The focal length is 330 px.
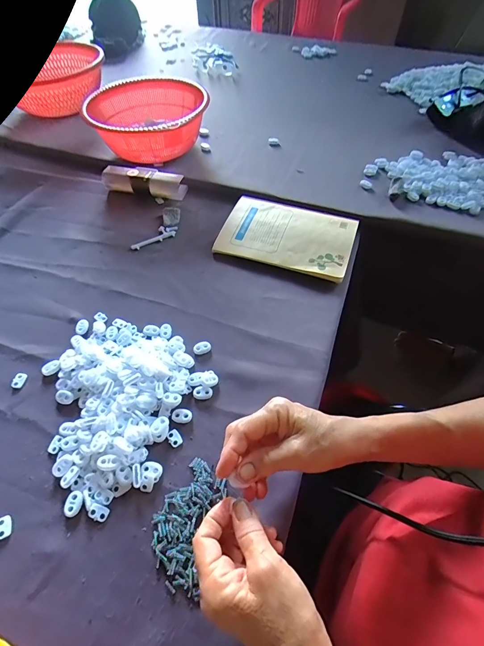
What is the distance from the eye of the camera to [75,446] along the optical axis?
0.35 m

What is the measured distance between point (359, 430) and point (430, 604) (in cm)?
13.4

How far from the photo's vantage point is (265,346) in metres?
0.43

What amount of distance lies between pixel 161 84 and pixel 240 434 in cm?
74.9

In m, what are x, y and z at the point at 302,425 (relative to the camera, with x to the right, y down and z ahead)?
(0.051, 0.085, 0.276)

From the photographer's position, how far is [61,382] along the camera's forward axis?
0.40m

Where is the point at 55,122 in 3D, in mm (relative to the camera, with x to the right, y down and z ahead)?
(-447, -481, 791)

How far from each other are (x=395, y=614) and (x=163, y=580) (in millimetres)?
193

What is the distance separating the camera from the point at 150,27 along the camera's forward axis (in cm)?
131.2

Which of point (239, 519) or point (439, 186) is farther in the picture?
point (439, 186)

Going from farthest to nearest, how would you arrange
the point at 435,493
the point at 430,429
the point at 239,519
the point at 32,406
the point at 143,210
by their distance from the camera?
the point at 143,210
the point at 32,406
the point at 435,493
the point at 430,429
the point at 239,519

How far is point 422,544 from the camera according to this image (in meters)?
0.29

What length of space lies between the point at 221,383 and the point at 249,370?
1.52 inches

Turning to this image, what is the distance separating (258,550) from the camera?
0.23 metres

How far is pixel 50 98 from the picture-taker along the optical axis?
2.641 ft

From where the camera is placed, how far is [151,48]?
116.2 cm

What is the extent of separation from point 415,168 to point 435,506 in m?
0.56

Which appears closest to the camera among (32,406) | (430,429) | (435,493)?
(430,429)

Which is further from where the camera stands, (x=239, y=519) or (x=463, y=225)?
(x=463, y=225)

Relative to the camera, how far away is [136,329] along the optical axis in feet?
1.48

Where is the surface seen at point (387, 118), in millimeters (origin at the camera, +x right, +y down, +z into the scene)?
(363, -509, 821)

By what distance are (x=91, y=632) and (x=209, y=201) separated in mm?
587
